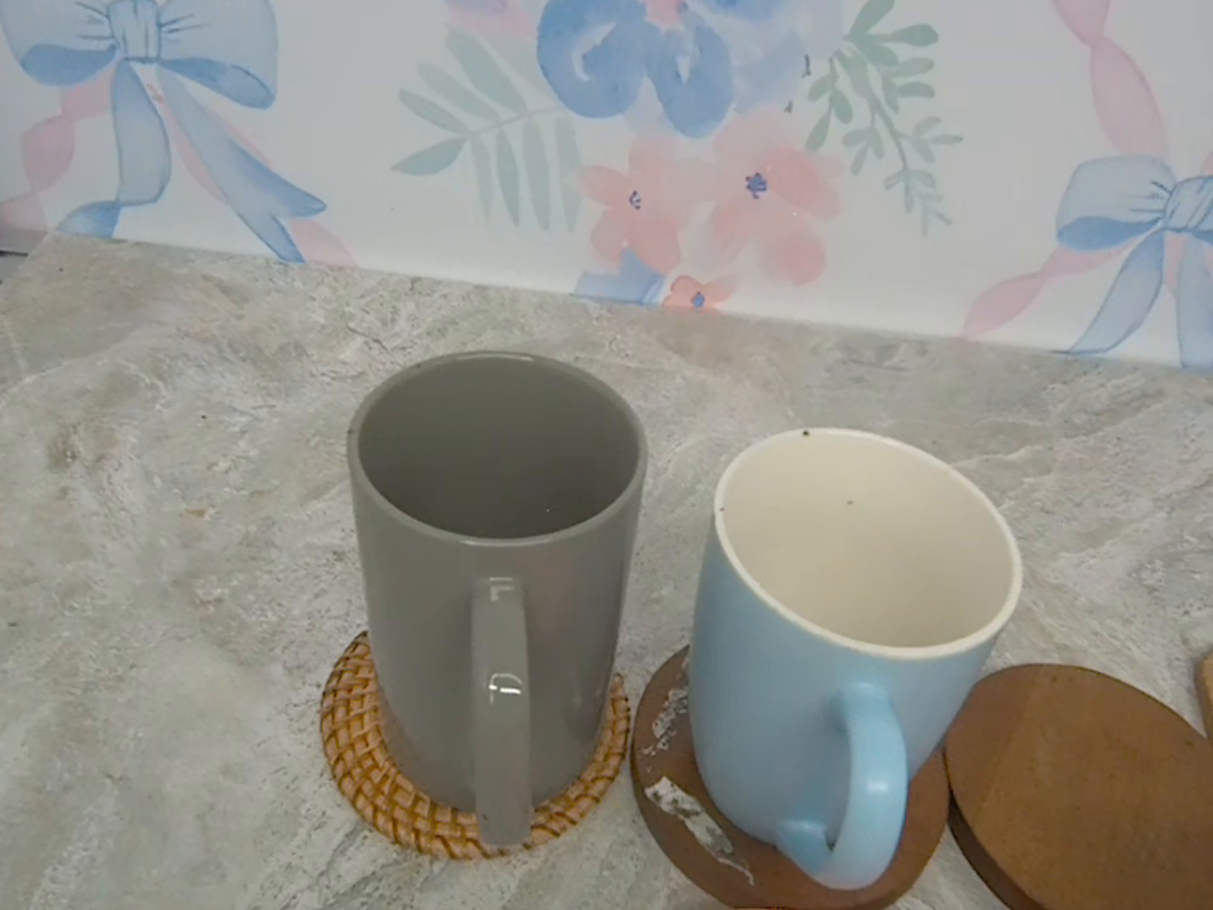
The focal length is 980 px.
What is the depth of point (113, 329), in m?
0.487
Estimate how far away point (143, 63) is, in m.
0.517
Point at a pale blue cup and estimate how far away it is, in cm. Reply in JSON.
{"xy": [860, 579], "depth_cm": 31.0}
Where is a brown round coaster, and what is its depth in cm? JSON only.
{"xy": [732, 863], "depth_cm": 30.8}
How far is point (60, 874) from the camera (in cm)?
29.7
